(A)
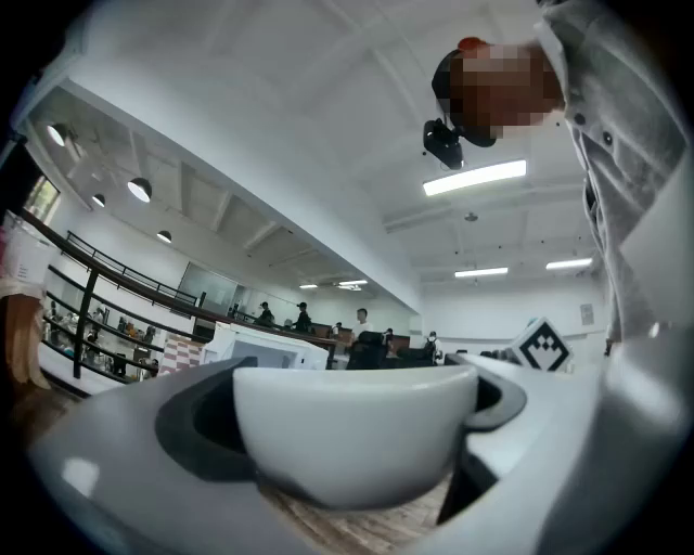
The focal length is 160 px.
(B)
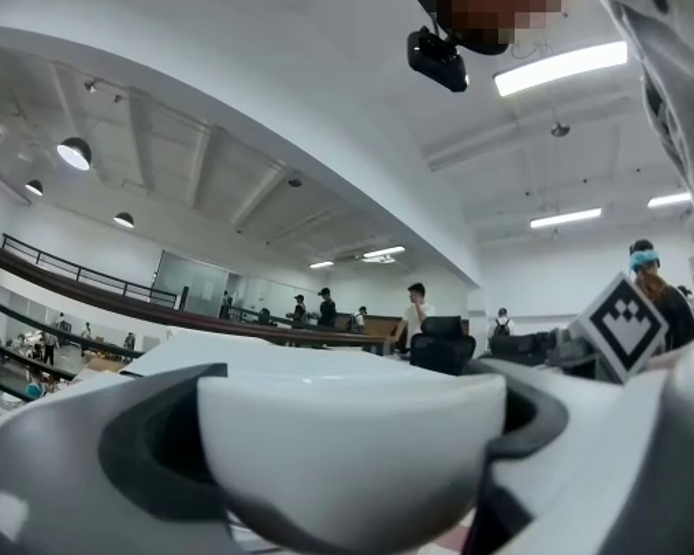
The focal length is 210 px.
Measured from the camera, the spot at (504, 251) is 4.2 m away.
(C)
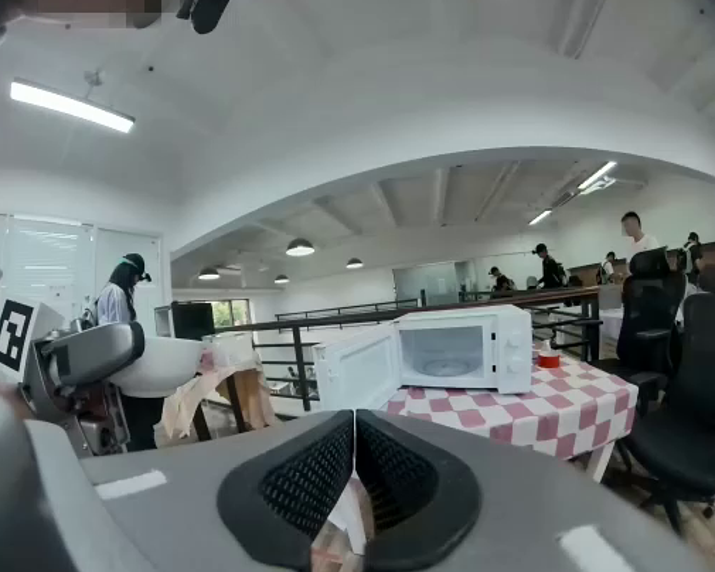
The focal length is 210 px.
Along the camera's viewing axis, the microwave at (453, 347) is 0.9 m out.
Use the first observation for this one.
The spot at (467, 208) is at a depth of 2.5 m.
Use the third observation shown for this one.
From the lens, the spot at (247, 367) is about 1.4 m away.
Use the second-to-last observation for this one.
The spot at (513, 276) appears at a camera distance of 4.0 m.
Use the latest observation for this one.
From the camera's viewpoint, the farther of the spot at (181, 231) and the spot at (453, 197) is the spot at (453, 197).
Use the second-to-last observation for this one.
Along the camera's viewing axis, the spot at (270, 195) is 4.2 m out.
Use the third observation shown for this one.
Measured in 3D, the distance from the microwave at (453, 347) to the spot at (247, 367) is 1.4 m.
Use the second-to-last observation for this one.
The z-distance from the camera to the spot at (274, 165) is 3.2 m.
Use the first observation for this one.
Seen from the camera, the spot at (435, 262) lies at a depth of 4.3 m.
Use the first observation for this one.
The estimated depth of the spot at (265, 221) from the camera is 4.3 m.
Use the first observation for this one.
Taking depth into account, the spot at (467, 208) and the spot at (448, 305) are 3.3 m apart.
